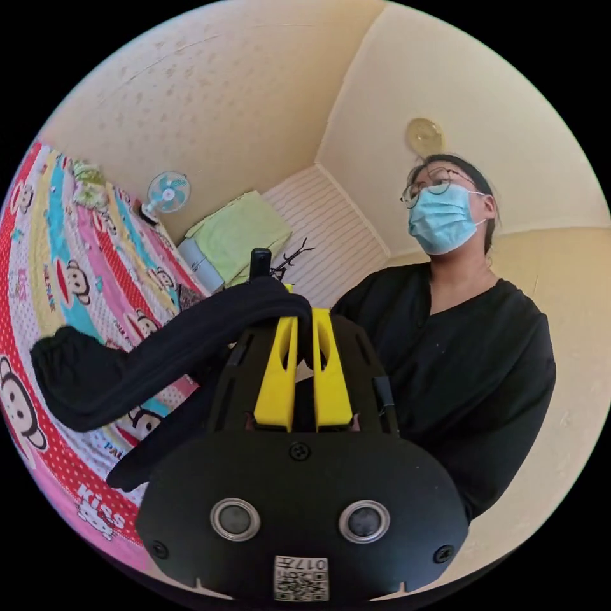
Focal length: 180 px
<question>How long would a straight line from the point at (323,302) to the point at (366,455) be (cm)? No need to be exact. Format: JSON</question>
<answer>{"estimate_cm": 215}</answer>
<question>the depth at the point at (323,302) (cm)? No need to be exact. Format: JSON</question>
<answer>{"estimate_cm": 219}</answer>
<question>how far behind the point at (334,459), depth-wise, is the point at (344,401) (cm)? No need to be exact. Format: JSON</question>
<answer>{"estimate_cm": 2}</answer>
<question>What is the distance between the camera and the point at (260,444) (cm)? No need to be exact. Format: JSON</question>
<answer>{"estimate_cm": 5}</answer>
<question>What distance is the point at (317,460) from the camera at (cm)? No need to be exact. Format: JSON</question>
<answer>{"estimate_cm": 4}</answer>
<question>distance from camera to the point at (366,455) (cm)? No need to be exact. Format: JSON</question>
<answer>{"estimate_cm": 4}</answer>
